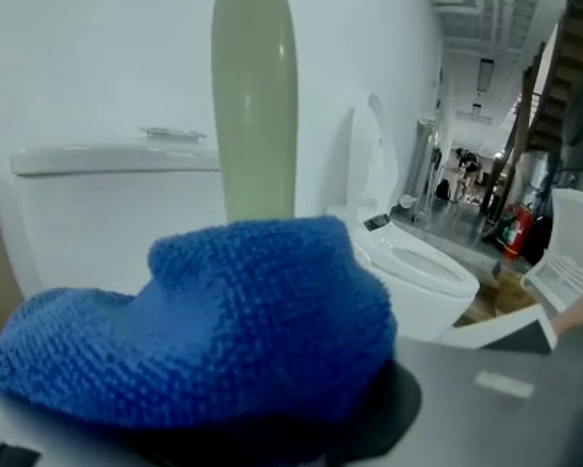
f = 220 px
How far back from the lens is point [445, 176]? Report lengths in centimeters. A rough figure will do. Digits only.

573

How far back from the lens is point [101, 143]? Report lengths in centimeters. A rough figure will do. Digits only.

16

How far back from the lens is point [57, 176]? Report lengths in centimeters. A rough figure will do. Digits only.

13

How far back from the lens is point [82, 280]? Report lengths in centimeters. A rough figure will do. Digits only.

18

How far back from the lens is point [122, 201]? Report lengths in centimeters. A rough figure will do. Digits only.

19

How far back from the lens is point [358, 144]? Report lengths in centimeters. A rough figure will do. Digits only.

81

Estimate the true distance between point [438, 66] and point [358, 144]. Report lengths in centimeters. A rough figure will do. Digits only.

285

